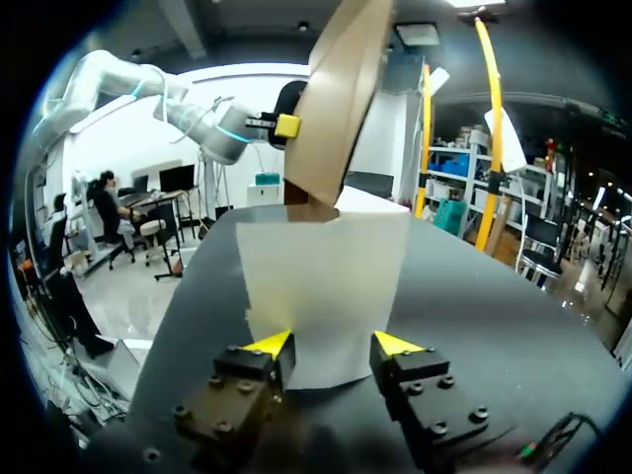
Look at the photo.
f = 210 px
Query: Give the depth of point <467, 356> relative to the camera.
Result: 16.5 cm
Query: From where the camera sits, does point <408, 190> lie nearer than point <214, 271>? (Y/N)
Result: N
Query: In this picture, how far from the camera is point <291, 363>?
Result: 10.3 cm
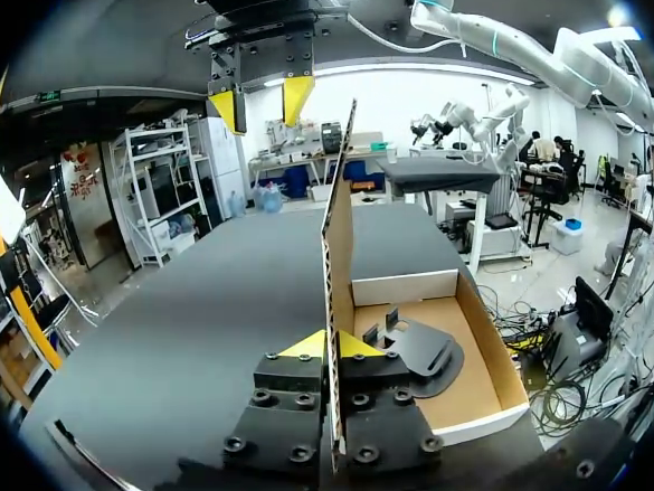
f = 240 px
Query: Give the depth of the stand near <420, 347> relative to the camera.
Result: 18.9 cm
Query: From where the camera sits, does the tray near <493, 347> lie nearer than point <250, 91>? (Y/N)
Result: Y
Query: In this picture, how far from the camera is point <337, 124>?
Result: 417.8 cm
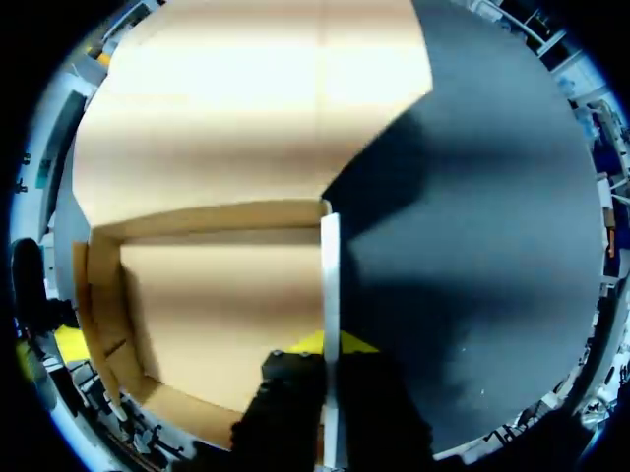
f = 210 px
Query: Give the depth of the box floor near <227, 296> relative to the camera.
Result: 11.2 cm
Query: In this picture, how far from the camera is point <504, 265>?
Result: 10.5 cm
